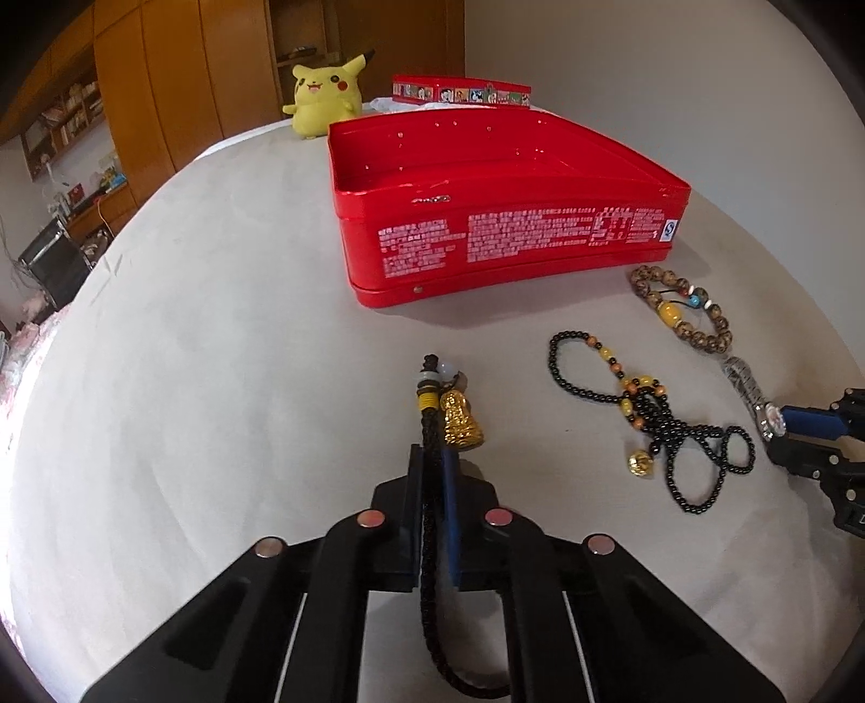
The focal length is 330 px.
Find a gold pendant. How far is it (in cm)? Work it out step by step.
Pixel: (464, 433)
Endpoints: (442, 394), (469, 448)
Size in the image = √((469 - 442)² + (448 - 394)²) = 60 px
Physical size ≈ 2.5 cm
Depth = focal length × physical size / size in the image = 330 × 2.5 / 60 = 13.8 cm
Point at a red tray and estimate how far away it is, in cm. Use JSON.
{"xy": [448, 201], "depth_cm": 13.6}
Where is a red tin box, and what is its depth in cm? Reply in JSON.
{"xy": [410, 88], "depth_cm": 50.8}
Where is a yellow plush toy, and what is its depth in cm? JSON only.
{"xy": [325, 93], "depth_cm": 37.9}
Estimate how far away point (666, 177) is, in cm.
17.8
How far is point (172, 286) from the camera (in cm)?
20.3
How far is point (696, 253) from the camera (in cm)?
22.1
